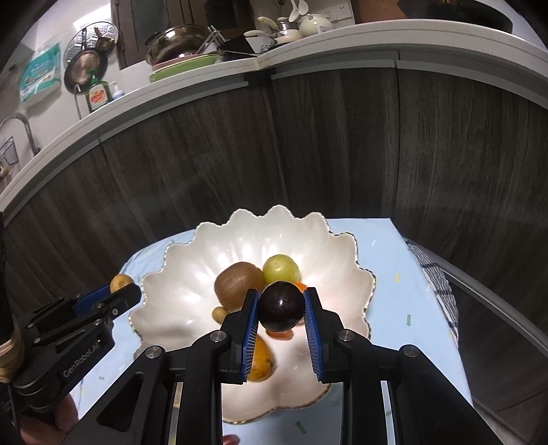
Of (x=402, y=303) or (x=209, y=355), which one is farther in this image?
(x=402, y=303)

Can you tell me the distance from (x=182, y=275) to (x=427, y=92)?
0.447 meters

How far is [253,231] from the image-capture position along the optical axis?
333 millimetres

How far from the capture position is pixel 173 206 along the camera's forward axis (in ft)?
1.733

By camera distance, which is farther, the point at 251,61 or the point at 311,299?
the point at 251,61

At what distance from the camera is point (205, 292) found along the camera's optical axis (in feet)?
0.984

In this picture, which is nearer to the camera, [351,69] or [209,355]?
[209,355]

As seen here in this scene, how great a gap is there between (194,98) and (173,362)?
54.2 centimetres

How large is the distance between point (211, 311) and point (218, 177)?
38.7 cm

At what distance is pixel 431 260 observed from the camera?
26.4cm

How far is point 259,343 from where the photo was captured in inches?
7.64

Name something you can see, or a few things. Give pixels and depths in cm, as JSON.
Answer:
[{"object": "dark purple plum", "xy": [281, 306], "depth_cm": 10.1}]

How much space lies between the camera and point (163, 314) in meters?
0.247

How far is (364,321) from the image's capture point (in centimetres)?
16.7

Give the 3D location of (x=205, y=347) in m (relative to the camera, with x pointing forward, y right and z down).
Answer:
(0.065, -0.025, 0.044)

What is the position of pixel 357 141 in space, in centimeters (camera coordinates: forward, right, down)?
(37.3, 15.7, -15.6)

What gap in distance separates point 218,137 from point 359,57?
0.384 m

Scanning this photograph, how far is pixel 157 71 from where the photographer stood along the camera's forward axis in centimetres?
55.3
